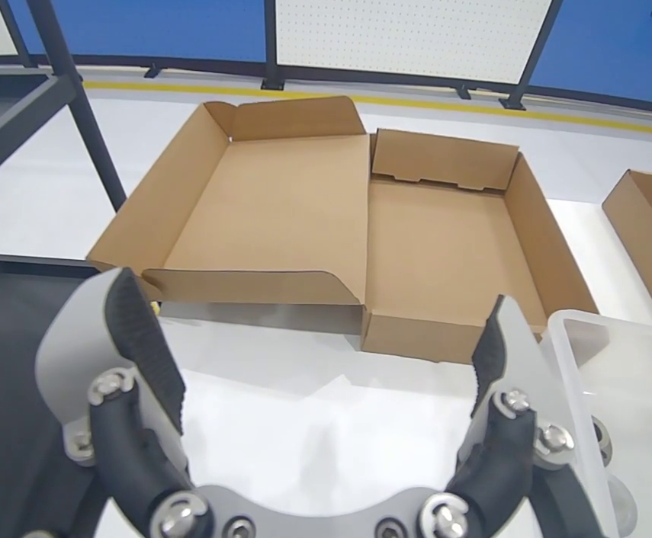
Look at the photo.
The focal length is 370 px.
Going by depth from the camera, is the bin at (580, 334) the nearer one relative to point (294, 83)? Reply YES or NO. YES
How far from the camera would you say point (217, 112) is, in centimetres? 50.6 cm or so.
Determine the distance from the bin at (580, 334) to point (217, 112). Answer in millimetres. Roughly 496 mm.
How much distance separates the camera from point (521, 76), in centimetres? 213.3 cm.
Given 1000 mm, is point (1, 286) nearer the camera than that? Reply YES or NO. YES
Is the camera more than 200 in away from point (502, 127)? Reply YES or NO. NO
